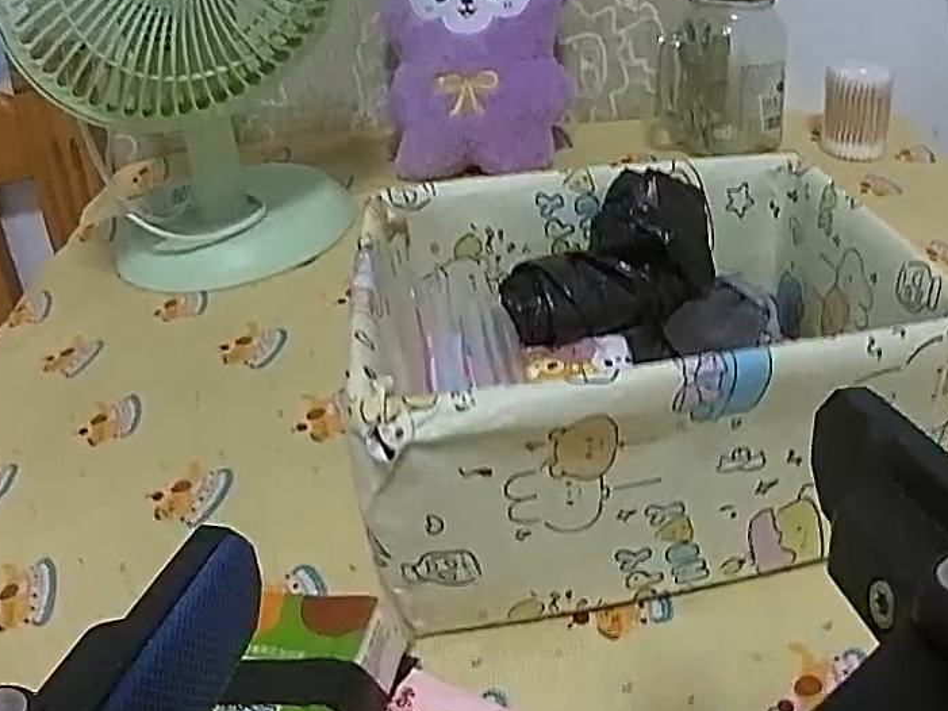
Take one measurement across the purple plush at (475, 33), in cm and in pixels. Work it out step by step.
Real size ≈ 12.8 cm
Endpoints: (388, 41), (558, 27)
Size in the image = √((558 - 388)² + (41 - 27)²) = 171 px
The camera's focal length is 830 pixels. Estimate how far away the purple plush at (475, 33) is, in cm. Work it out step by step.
Depth = focal length × real size / size in the image = 830 × 12.8 / 171 = 62.1 cm
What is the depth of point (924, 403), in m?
0.248
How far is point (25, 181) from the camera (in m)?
0.628
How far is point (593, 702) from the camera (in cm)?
23.5
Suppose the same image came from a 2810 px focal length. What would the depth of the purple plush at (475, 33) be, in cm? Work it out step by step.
Depth = focal length × real size / size in the image = 2810 × 12.8 / 171 = 210.3 cm
